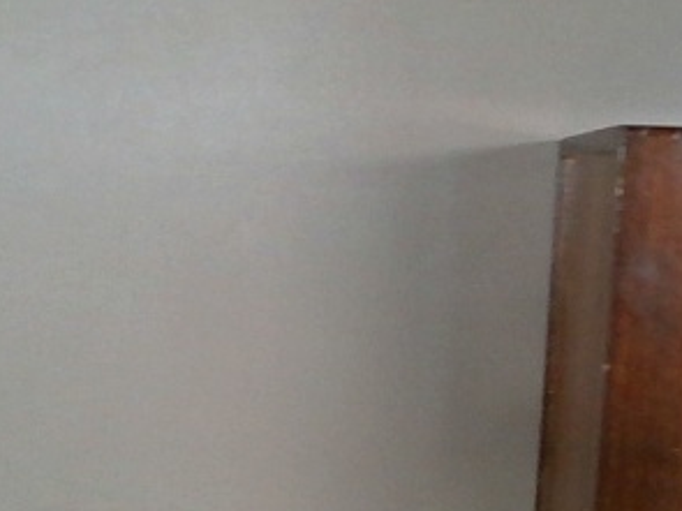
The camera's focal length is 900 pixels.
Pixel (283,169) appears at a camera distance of 64 centimetres.
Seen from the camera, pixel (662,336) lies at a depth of 42 centimetres.
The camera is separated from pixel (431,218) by 64 centimetres.
